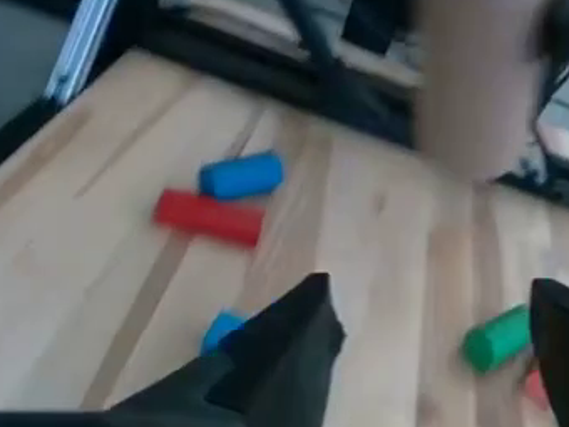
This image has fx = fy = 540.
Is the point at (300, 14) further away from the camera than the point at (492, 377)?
yes

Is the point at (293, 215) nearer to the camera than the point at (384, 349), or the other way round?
the point at (384, 349)

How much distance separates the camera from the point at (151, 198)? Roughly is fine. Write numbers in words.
forty-three centimetres

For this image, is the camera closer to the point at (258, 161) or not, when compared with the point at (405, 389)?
no

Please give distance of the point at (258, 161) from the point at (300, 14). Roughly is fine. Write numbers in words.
fifteen centimetres

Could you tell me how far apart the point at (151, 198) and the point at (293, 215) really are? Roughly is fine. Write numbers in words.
eleven centimetres

